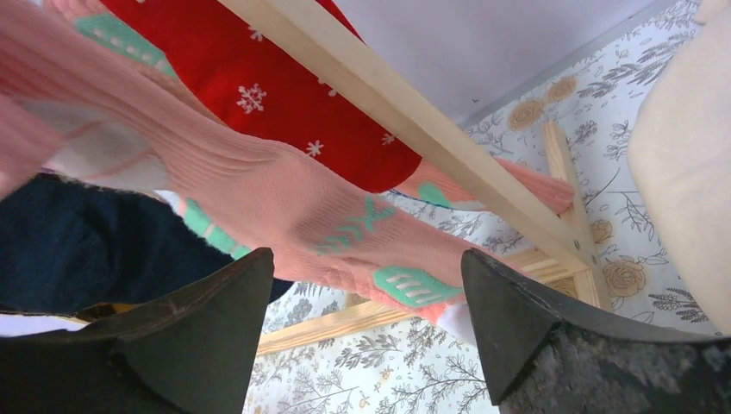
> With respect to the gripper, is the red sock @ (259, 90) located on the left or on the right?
The red sock @ (259, 90)? left.
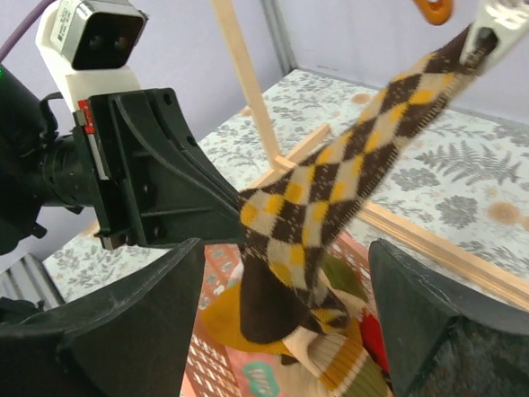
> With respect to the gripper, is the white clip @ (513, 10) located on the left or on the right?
The white clip @ (513, 10)? right.
